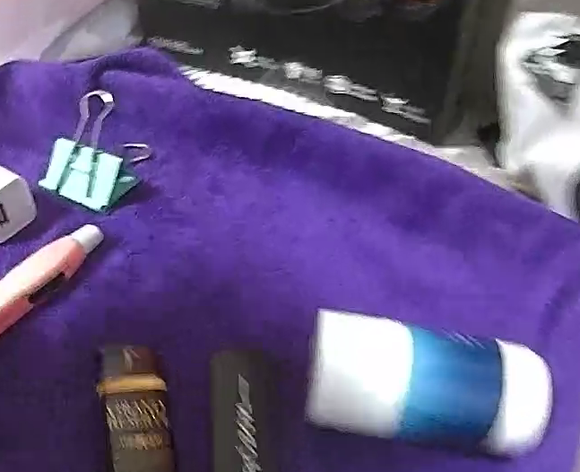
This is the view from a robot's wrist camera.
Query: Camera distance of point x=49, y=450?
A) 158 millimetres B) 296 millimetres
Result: A) 158 millimetres
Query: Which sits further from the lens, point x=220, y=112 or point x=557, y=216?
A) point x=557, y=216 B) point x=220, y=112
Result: B) point x=220, y=112
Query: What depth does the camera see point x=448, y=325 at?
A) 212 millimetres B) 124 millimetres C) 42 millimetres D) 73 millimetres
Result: A) 212 millimetres
